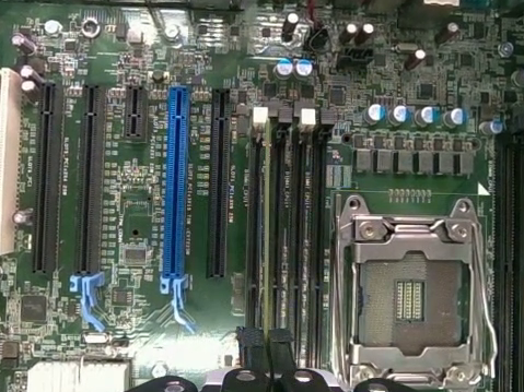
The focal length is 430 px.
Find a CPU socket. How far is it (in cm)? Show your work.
Pixel: (410, 296)
Edges: (332, 297), (488, 302)
Apparent size = sqrt((488 - 332)^2 + (302 - 297)^2) = 156 px
Physical size: about 7.7 cm
Distance from the camera = focal length * physical size / apparent size = 430 * 7.7 / 156 = 21.2 cm
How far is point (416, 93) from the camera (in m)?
0.218
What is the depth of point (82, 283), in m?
0.194
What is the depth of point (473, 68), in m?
0.220
